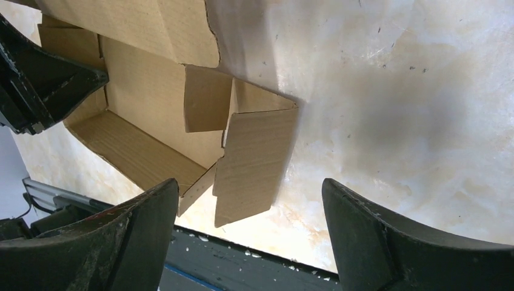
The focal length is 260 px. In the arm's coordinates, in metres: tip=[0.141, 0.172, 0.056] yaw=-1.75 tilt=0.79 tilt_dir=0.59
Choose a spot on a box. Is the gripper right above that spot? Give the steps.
Box: pixel (165, 142)
Spot straight below the gripper: (286, 160)
Error right in the image ≈ -0.138 m
Error up in the image ≈ -0.013 m, ignoring height (the point only appears above the landing spot because of the viewpoint)
Image right, in the arm's axes = (cos(yaw), sin(yaw)) = (cos(-1.75), sin(-1.75)) = (-0.178, -0.984)
Image up, in the arm's axes = (-sin(yaw), cos(yaw)) = (0.984, -0.178)
Move = error right × image right + error up × image up = -0.138 × (-0.178, -0.984) + (-0.013) × (0.984, -0.178) = (0.012, 0.138) m
Goal = tip + move = (0.141, 0.172) + (0.012, 0.138) = (0.153, 0.310) m
Length of the move = √(0.012² + 0.138²) = 0.139 m
Lined up (within 0.02 m)? 0.139 ≥ 0.02, so no
